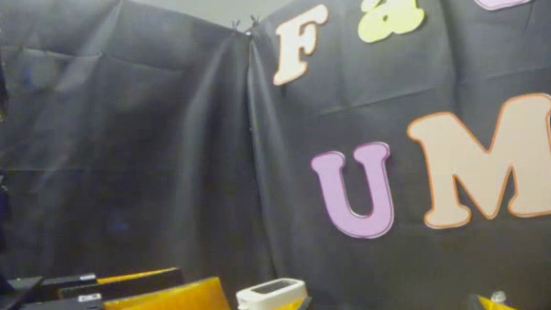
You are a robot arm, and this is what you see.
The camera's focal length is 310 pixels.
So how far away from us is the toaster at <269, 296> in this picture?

I'd estimate 77.6 cm.

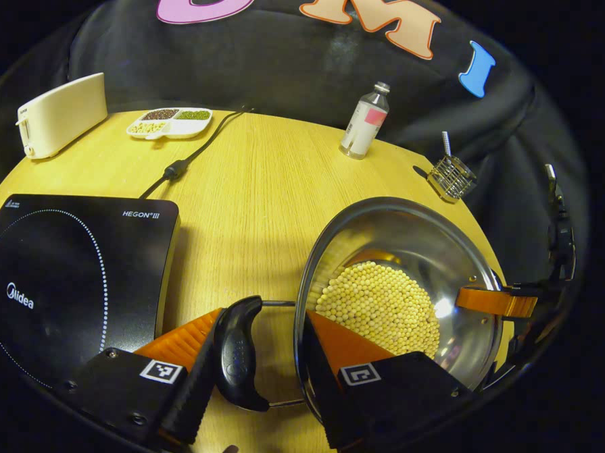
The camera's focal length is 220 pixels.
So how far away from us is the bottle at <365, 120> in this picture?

I'd estimate 34.7 cm.

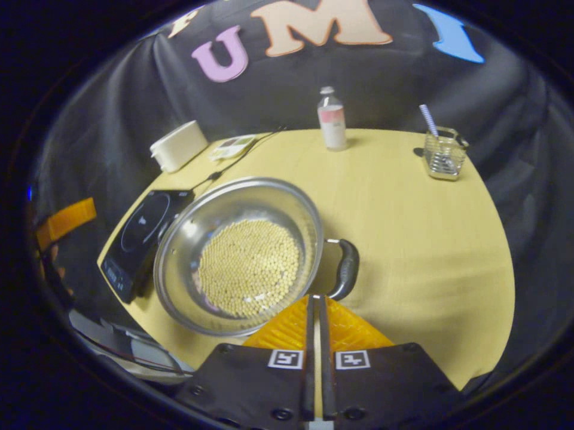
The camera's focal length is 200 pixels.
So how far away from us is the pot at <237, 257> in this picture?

I'd estimate 30.6 cm.

